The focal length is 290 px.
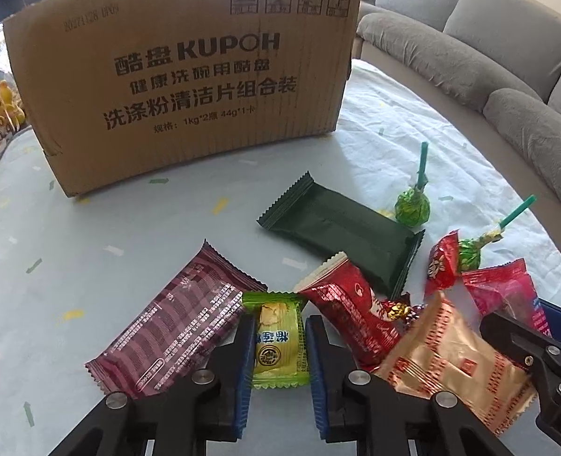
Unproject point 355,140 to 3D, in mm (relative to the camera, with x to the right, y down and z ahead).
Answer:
(67, -79, 244)

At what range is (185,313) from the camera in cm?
12.9

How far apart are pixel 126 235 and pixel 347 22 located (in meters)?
0.207

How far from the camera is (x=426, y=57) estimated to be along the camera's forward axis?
74.1cm

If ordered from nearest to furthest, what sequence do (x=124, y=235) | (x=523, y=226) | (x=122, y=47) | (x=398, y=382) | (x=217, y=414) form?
(x=217, y=414)
(x=398, y=382)
(x=122, y=47)
(x=124, y=235)
(x=523, y=226)

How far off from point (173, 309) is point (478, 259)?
17.6 centimetres

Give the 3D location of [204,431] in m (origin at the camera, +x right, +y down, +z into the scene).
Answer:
(-0.021, 0.054, 0.061)

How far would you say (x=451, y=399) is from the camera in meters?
0.060

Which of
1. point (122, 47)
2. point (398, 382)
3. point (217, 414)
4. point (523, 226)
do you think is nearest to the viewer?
point (217, 414)

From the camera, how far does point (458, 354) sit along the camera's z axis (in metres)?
0.090

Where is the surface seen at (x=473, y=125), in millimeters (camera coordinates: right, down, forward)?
(596, -332, 707)

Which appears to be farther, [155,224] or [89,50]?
[155,224]

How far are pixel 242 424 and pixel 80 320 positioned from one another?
0.389 feet

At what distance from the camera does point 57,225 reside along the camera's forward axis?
0.167m

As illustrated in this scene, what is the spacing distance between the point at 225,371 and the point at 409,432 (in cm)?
5.9

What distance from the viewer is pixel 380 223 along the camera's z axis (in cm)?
16.9

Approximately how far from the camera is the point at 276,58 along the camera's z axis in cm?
16.8

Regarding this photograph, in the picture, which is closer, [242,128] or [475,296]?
[475,296]

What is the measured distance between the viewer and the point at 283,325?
0.368 feet

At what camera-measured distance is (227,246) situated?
0.538ft

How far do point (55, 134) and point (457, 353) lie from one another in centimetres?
24.7
